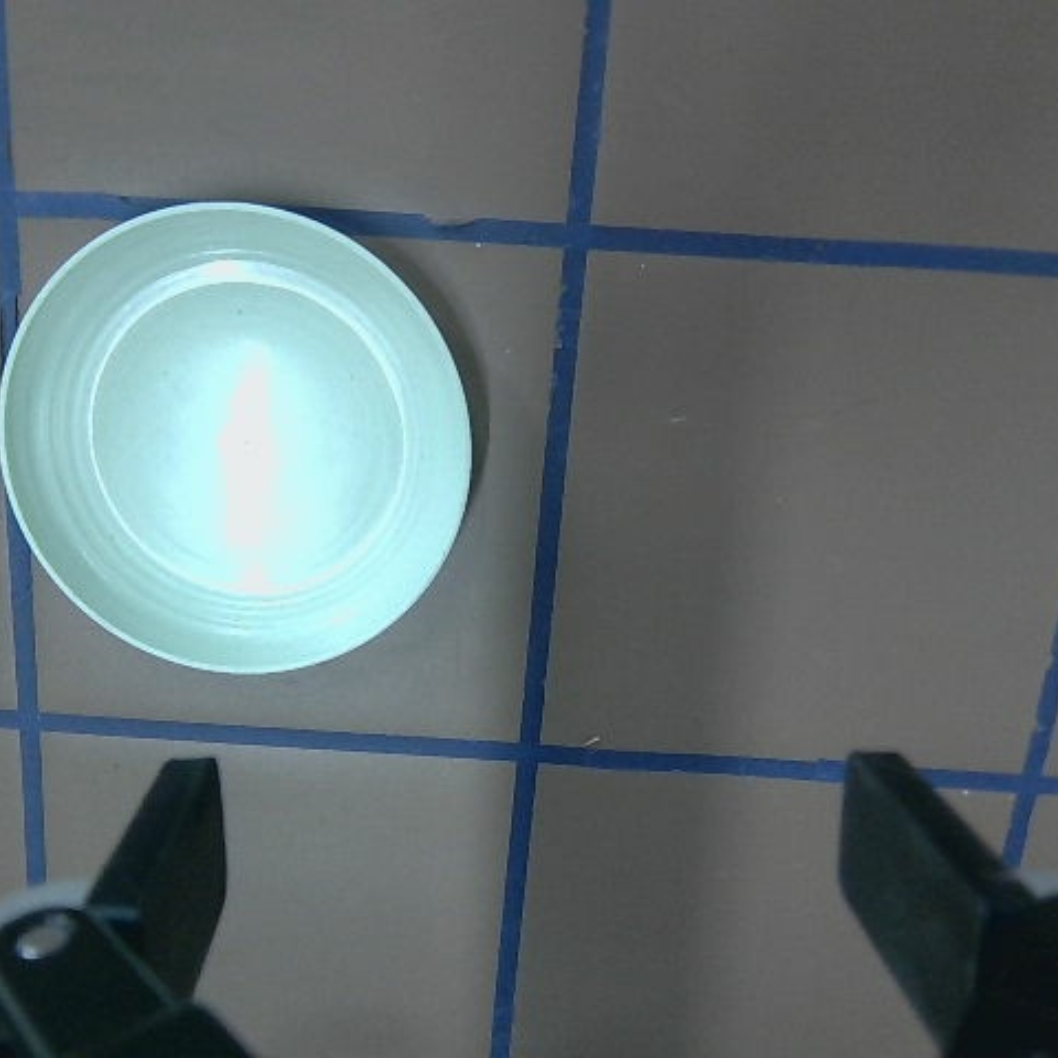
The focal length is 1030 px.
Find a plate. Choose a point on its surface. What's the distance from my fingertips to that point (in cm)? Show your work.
Where the fingertips would meet: at (530, 776), depth ≈ 15.9 cm
Plate: at (234, 441), depth ≈ 45.1 cm
Forward = object depth - fingertip depth = 45.1 - 15.9 = 29.2 cm
Right of the fingertips ≈ -10.8 cm
Down from the fingertips ≈ -7.5 cm
Total distance = √(forward² + right² + down²) = √(29.2² + (-10.8)² + (-7.5)²) = 32.0 cm
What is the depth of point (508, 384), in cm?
44.6
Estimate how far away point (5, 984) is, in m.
0.09
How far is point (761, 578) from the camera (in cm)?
46.7
